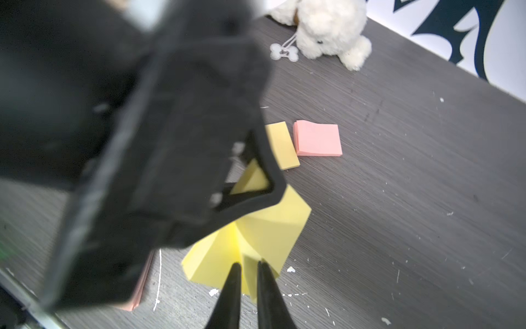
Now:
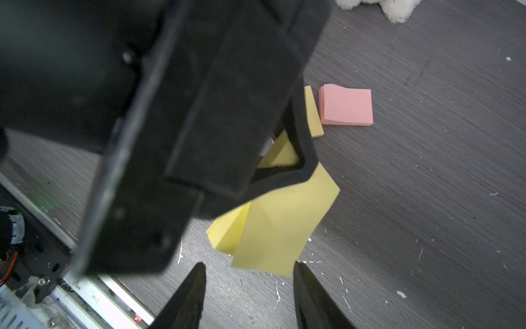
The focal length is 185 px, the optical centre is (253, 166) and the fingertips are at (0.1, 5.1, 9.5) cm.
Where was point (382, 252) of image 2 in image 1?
[363, 278]
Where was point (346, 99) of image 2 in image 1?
[318, 133]
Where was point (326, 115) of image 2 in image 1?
[301, 147]
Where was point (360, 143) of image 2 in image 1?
[333, 172]
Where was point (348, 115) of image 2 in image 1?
[320, 147]
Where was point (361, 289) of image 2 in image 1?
[348, 319]
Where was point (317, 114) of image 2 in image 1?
[292, 146]
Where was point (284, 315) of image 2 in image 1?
out of view
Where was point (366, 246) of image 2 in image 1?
[348, 272]
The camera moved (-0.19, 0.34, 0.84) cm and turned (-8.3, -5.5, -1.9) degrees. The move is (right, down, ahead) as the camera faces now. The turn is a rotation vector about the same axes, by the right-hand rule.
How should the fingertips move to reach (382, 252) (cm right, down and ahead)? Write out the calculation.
Same point in image 1: (363, 278)
Lens distortion: small
With the camera's turn undone = (363, 278) rotated by (8.3, 5.5, 1.9) degrees = (375, 253)
Shift in x = 375 - 382 = -7 px, too small to triangulate
Estimated depth ~ 24.7 cm
Right of the camera ~ 17.4 cm
Down from the camera ~ 10.8 cm
Offset = (right, down, depth) - fingertips = (17.4, 10.8, 24.7) - (0.1, 5.1, 9.5) = (17.3, 5.7, 15.2) cm
If I closed now, would that point be between the fingertips? no
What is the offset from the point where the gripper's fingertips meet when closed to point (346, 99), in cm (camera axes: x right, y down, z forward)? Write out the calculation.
Same point in image 1: (318, 133)
Lens distortion: small
With the camera's turn undone = (318, 133) rotated by (8.3, 5.5, 1.9) degrees = (343, 105)
Shift in y = 105 - 99 = 6 px, too small to triangulate
Estimated depth ~ 26.8 cm
Right of the camera ~ 13.7 cm
Down from the camera ~ -9.1 cm
Offset = (right, down, depth) - fingertips = (13.7, -9.1, 26.8) - (0.1, 5.1, 9.5) = (13.6, -14.2, 17.3) cm
If I closed now, would that point be between the fingertips? no
